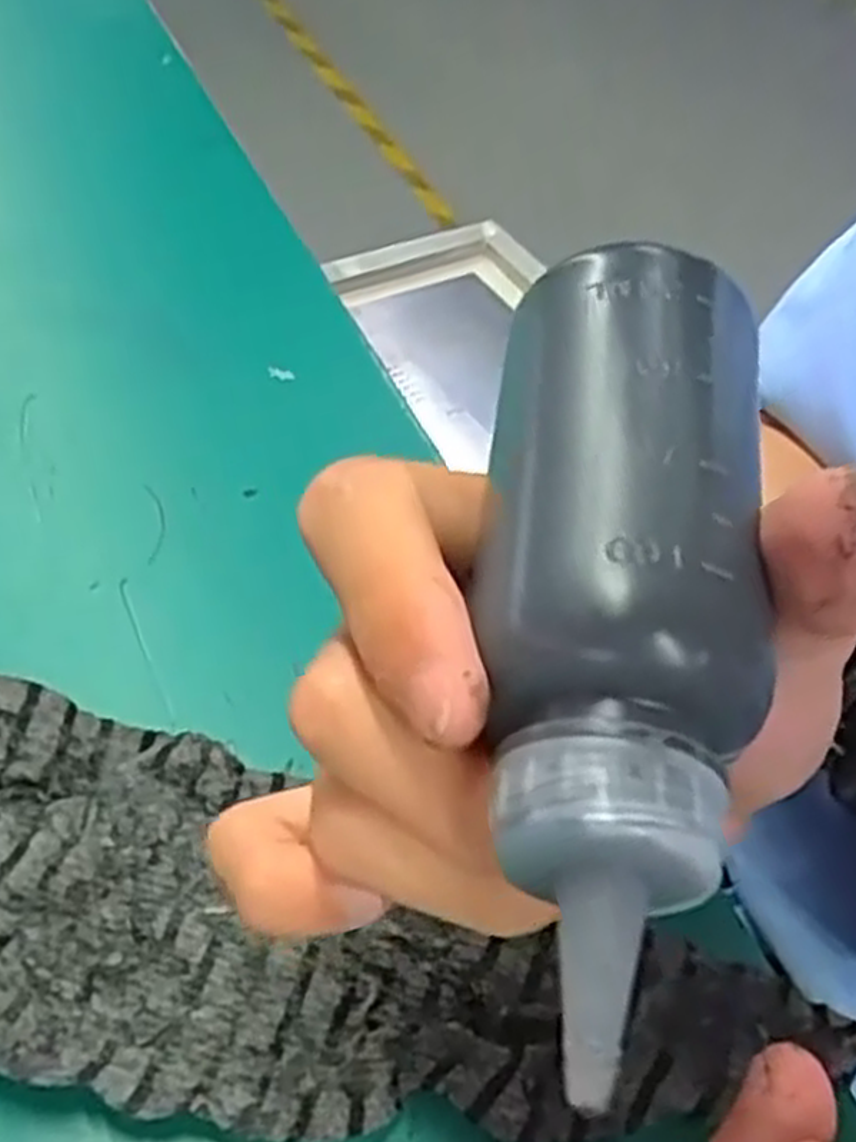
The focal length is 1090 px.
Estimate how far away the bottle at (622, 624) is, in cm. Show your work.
Opposite edges: (551, 267), (606, 1111)
True span ~ 11.8 cm
Span in pixels = sqrt((606 - 551)**2 + (1111 - 267)**2) = 846 px
Depth = focal length * true span / span in pixels = 1090 * 11.8 / 846 = 15.2 cm
